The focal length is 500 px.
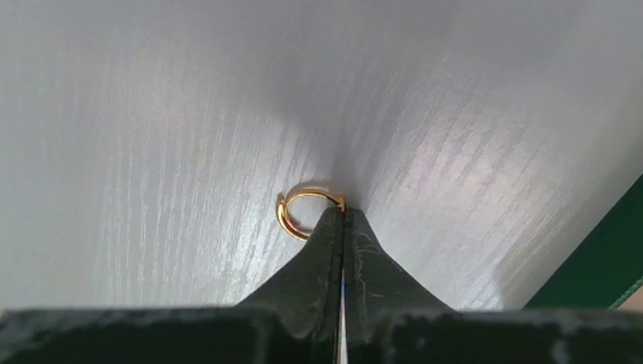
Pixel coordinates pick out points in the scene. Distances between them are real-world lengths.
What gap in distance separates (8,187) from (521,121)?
5.96 inches

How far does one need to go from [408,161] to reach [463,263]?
4.7cm

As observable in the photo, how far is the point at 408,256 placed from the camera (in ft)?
0.529

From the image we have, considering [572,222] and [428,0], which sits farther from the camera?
[572,222]

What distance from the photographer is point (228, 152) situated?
0.139 metres

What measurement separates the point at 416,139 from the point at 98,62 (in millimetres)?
83

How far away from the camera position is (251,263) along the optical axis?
170 mm

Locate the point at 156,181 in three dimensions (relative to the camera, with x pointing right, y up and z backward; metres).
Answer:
(-0.049, 0.000, -0.149)

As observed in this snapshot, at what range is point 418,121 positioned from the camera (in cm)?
12.7

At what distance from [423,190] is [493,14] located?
0.054 metres

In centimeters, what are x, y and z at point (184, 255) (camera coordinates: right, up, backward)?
(-4.6, -2.4, -17.0)

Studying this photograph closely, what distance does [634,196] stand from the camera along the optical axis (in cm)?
13.3

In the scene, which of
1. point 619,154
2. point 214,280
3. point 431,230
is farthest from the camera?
point 214,280

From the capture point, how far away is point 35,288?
0.623 feet

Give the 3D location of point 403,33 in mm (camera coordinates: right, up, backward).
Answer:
(19, 34, -112)

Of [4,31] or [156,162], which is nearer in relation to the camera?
[4,31]

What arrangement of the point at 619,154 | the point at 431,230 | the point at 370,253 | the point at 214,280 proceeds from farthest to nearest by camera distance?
1. the point at 214,280
2. the point at 431,230
3. the point at 619,154
4. the point at 370,253

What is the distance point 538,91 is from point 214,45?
8.0 cm

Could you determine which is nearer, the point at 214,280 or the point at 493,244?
the point at 493,244

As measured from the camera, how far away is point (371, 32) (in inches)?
4.44

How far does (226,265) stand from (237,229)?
19 mm

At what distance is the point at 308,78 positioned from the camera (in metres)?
0.122

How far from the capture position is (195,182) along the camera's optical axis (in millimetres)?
148
